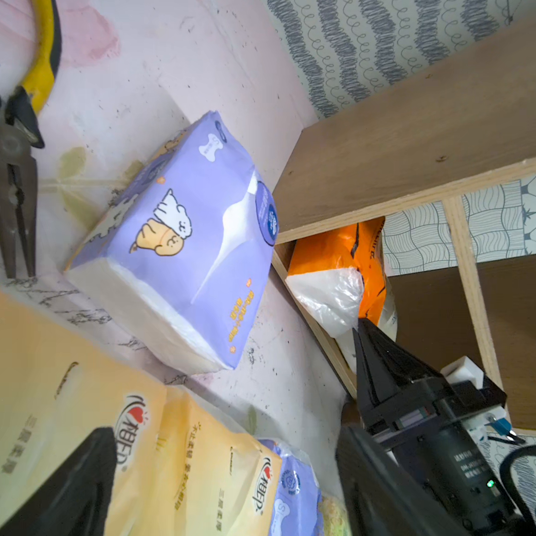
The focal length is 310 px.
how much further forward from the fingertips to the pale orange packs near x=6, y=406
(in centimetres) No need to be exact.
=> 1
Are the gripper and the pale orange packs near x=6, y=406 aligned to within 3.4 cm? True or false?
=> False
